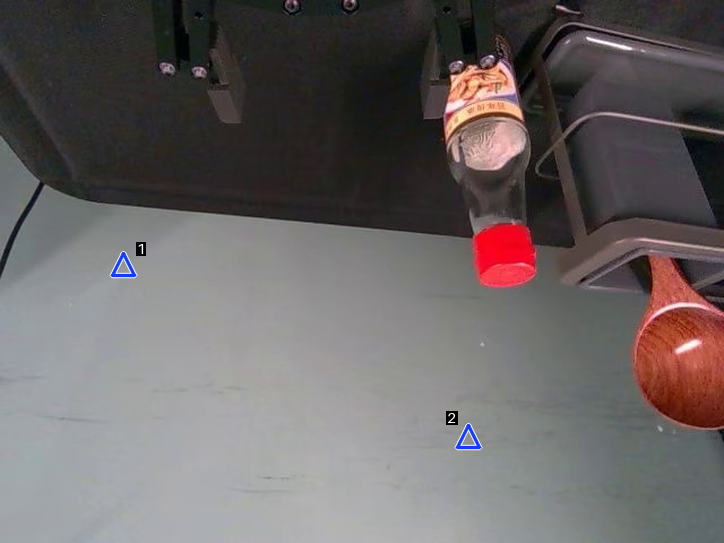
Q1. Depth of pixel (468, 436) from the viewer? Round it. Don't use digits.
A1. seventy-four centimetres

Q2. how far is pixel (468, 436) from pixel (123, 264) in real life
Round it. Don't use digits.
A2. sixty-seven centimetres

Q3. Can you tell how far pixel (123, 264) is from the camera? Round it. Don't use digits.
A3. seventy-nine centimetres

